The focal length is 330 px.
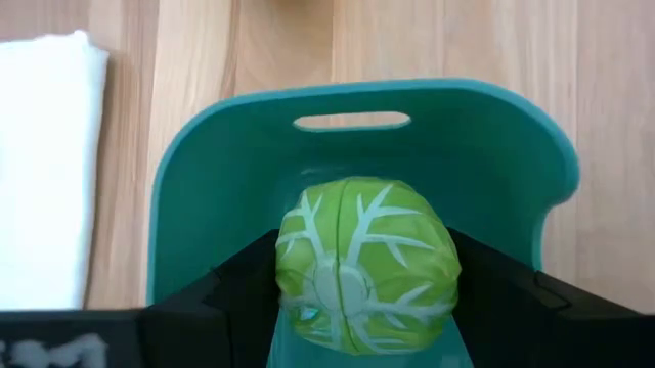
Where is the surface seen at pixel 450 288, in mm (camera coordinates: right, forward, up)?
(28, 76, -24)

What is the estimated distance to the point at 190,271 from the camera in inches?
3.94

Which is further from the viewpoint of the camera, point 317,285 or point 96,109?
point 96,109

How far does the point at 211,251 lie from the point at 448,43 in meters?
0.120

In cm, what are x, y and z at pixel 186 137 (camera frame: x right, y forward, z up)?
(-3.8, 8.8, 1.3)

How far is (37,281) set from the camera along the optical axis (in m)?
0.168

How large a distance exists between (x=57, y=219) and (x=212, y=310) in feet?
0.534

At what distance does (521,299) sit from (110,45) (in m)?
0.215

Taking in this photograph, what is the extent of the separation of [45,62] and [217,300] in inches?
7.26

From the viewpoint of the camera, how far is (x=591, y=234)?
0.379 feet

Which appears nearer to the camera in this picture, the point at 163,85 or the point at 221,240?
the point at 221,240

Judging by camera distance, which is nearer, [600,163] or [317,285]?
[317,285]

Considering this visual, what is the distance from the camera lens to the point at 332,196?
0.081m

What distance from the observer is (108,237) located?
0.167 metres

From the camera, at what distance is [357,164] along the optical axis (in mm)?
130

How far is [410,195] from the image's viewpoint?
0.266 ft

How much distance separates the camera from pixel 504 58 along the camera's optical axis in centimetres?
12.7

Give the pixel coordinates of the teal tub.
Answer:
[205,175]
